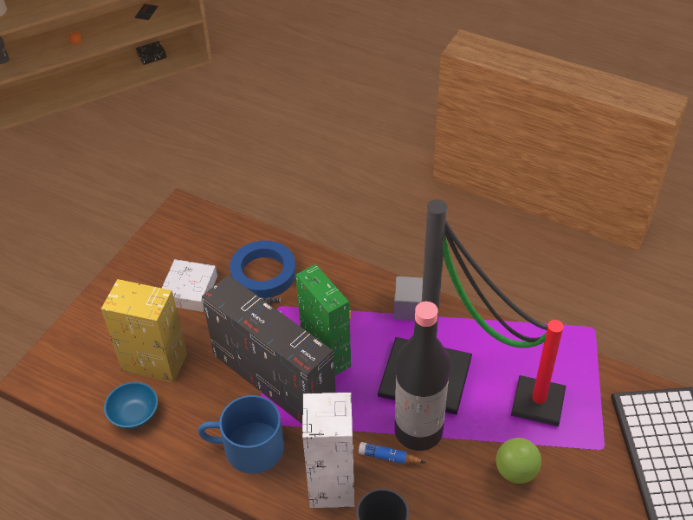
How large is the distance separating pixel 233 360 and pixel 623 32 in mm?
2549

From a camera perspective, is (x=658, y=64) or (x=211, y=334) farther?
(x=658, y=64)

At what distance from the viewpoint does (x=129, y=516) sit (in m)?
2.40

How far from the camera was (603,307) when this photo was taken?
2.79 m

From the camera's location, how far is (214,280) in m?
1.75

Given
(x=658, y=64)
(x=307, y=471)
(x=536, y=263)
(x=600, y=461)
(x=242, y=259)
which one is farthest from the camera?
(x=658, y=64)

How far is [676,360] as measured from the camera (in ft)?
8.73

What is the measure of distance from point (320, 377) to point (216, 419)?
0.685 ft

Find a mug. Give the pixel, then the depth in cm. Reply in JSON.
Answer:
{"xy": [249, 430], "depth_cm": 154.8}

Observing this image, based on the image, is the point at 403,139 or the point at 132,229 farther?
the point at 403,139

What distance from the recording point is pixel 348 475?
1.39 meters

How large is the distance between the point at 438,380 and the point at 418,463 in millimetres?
180

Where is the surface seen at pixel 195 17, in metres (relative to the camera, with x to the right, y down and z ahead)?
(-0.521, -0.835, 3.415)

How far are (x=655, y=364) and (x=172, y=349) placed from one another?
60.96 inches

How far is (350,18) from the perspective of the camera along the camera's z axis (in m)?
3.71

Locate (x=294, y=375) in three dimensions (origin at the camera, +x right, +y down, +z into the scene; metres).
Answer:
(-0.077, 0.171, 1.464)

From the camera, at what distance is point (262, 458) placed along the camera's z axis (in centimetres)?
147.4

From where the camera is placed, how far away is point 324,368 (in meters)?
1.46
